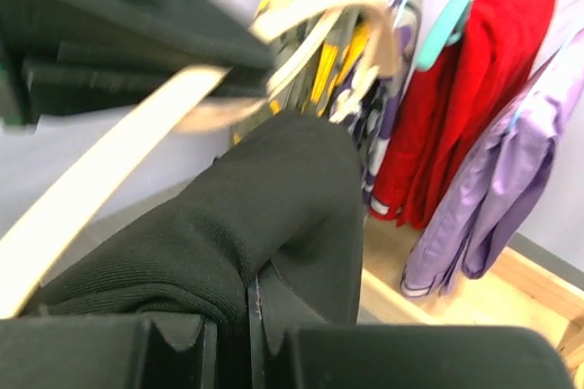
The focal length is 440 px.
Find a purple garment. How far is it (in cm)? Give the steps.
Location: (495, 190)
Opposite edges: (474, 146), (543, 186)
Size in the image = sqrt((543 - 474)^2 + (186 - 146)^2) = 80 px
Real size ≈ 6.8 cm
Distance from the camera = focal length * real size / size in the image = 440 * 6.8 / 80 = 37.4 cm
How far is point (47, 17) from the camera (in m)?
0.120
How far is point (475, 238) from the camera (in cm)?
48.2
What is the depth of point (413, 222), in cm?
54.5
